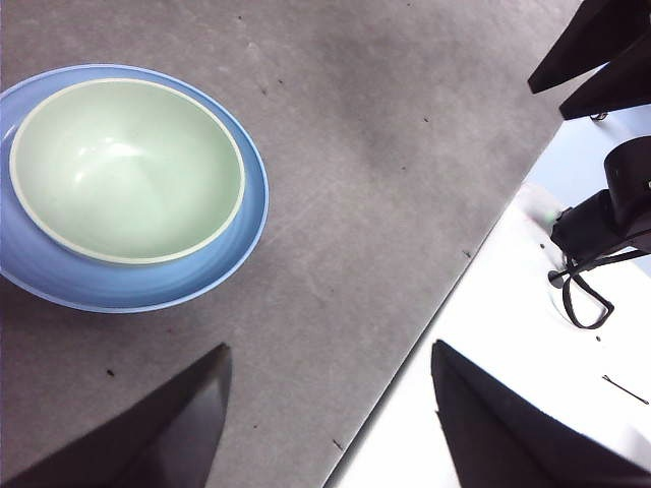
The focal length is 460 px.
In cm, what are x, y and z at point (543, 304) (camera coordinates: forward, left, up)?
(46.2, -21.0, -6.0)

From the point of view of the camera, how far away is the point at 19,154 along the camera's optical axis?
27.8 centimetres

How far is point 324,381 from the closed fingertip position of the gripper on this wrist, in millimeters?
234

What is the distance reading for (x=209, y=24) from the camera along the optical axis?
1.470 ft

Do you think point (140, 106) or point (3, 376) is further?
point (140, 106)

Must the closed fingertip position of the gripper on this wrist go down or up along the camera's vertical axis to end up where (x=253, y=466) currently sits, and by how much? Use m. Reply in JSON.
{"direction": "down", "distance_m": 0.115}

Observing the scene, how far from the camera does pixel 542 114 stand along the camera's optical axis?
60.8 cm

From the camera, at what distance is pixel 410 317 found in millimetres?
398

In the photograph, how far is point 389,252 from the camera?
1.374 ft

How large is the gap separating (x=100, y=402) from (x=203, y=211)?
0.451 feet

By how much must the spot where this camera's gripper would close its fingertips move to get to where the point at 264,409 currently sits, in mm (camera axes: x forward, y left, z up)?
(197, 48, -84)

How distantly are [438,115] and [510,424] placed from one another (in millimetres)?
491

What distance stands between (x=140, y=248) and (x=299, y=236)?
0.13 metres

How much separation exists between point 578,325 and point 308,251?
0.29m

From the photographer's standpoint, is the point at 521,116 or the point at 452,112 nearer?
the point at 452,112

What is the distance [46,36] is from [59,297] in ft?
0.82

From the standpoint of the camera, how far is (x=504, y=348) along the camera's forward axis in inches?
16.55

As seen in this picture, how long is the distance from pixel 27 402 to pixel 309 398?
17.5 cm

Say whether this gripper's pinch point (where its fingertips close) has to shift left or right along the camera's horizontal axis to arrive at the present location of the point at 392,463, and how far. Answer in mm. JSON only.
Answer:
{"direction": "right", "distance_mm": 42}

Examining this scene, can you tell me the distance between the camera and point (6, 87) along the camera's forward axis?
13.73 inches

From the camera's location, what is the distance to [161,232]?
0.33 m

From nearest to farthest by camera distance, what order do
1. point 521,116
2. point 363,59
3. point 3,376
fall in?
point 3,376 → point 363,59 → point 521,116

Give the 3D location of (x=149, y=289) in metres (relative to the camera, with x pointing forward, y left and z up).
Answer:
(0.281, 0.112, -0.027)

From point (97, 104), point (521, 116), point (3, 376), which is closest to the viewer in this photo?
point (3, 376)

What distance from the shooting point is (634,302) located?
1.698 feet

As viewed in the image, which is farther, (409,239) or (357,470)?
(409,239)

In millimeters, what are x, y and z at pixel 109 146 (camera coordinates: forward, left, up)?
(330, 159, 69)
